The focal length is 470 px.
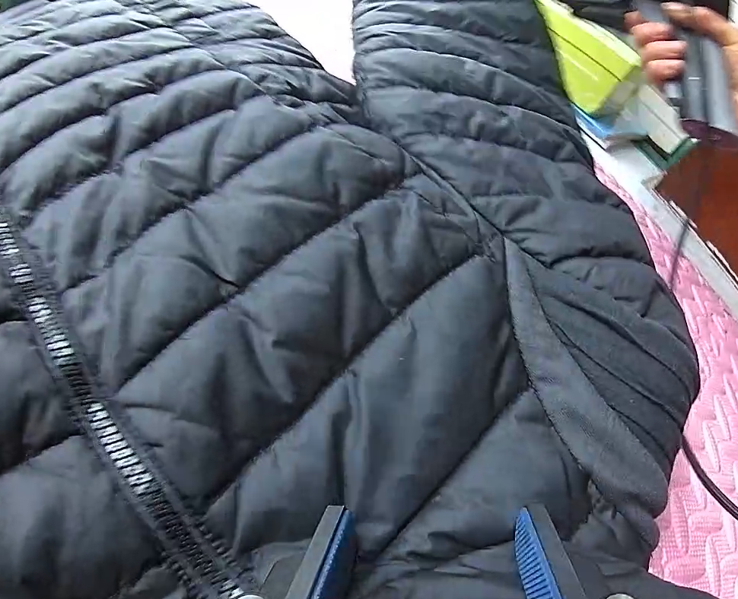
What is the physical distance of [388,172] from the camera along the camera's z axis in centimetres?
19.6

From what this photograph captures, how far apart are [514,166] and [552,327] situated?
85mm

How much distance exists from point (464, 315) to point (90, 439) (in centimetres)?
13.4

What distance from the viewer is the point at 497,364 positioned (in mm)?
165

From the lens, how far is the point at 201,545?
11.3 cm

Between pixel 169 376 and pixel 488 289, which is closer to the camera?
pixel 169 376

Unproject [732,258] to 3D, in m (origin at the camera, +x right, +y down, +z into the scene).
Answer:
(0.442, -0.074, 0.456)

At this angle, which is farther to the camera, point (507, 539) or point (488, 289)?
point (488, 289)

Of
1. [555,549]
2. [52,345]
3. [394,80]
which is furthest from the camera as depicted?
[394,80]

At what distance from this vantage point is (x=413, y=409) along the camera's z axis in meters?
0.147

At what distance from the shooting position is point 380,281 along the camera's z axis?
6.60 inches

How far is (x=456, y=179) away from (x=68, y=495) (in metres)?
0.197

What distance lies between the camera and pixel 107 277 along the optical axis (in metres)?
0.143

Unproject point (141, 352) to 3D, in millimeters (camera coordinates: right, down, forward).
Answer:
(-72, 13, 135)

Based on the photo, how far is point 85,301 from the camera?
0.137 m

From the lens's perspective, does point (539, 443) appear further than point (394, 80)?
No

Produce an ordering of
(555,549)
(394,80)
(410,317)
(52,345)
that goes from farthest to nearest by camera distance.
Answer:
(394,80) → (410,317) → (52,345) → (555,549)

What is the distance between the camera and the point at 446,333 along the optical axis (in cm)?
16.2

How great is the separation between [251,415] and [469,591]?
0.275 ft

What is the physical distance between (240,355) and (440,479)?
0.075 m

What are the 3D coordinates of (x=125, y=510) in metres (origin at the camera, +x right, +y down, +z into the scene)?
(-0.073, 0.056, 0.112)

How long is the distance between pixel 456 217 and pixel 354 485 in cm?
11.9

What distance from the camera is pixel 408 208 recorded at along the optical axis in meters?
0.188
